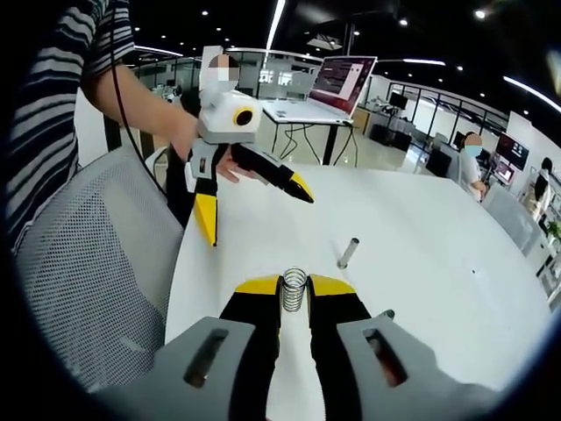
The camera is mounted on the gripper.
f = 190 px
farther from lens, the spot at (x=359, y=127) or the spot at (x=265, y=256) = spot at (x=359, y=127)
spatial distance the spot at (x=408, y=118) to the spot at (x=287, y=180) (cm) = 577.1
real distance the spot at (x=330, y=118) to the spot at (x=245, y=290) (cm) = 56.6
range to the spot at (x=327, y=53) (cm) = 401.3
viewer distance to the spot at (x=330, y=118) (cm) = 53.6
